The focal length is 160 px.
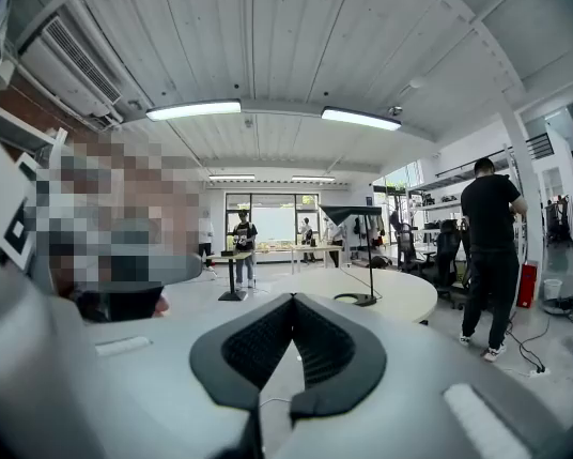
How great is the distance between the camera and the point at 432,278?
4.599ft

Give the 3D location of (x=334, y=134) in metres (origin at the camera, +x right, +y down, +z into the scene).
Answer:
(0.773, -1.561, 2.319)

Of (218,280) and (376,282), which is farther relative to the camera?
(218,280)

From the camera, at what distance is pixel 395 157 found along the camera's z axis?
2.888m

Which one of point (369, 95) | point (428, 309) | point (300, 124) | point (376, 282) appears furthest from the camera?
point (300, 124)

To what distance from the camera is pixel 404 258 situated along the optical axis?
199.7cm

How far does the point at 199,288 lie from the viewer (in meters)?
2.640

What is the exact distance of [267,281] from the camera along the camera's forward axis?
3.009 m

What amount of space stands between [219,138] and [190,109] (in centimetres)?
119.0

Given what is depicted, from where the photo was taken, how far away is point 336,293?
76.4 centimetres

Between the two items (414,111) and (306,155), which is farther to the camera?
(306,155)

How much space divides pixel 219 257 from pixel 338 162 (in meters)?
3.102

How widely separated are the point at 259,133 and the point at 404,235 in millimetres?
2688

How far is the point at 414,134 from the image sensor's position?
1809 millimetres

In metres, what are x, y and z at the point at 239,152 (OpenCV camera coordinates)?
(-0.936, -1.509, 2.932)

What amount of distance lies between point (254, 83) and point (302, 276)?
194.0cm

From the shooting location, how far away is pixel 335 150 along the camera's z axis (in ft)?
9.408

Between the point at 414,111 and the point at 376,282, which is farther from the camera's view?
the point at 414,111

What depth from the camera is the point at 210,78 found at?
3.904ft

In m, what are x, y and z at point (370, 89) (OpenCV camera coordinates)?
(0.933, -1.572, 1.299)

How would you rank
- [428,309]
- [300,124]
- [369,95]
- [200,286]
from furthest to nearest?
[200,286]
[300,124]
[369,95]
[428,309]

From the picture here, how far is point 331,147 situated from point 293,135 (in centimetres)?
81.9

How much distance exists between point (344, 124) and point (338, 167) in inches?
55.72
